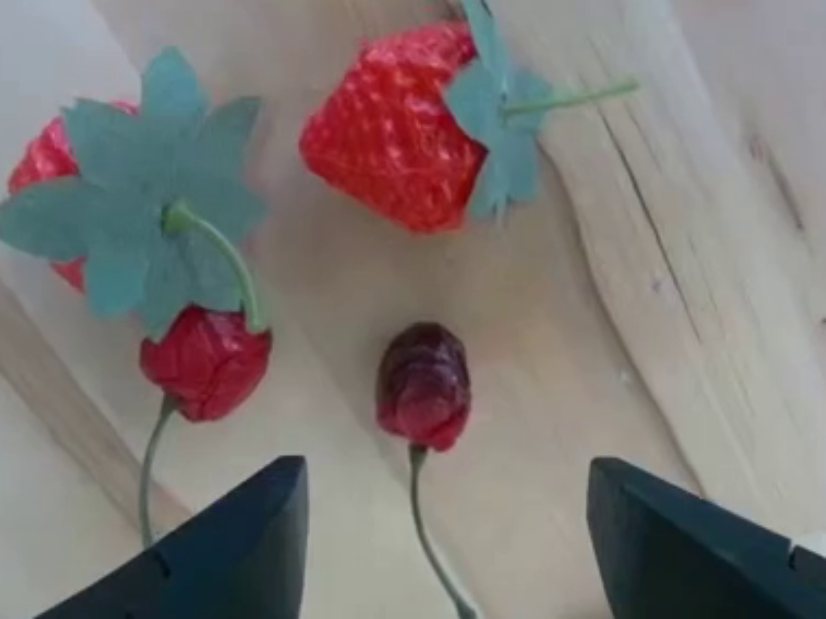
Question: Someone told to hand over the right one of the red cherry at (205, 362) and the dark cherry at (421, 384), as seen in this photo, gives the red cherry at (205, 362). Was that wrong?
Answer: Yes.

Question: From the camera's perspective, if the gripper moves sideways to knock the red cherry at (205, 362) aside, is the gripper side closest to the red cherry at (205, 362) its left or right?
Answer: Left.

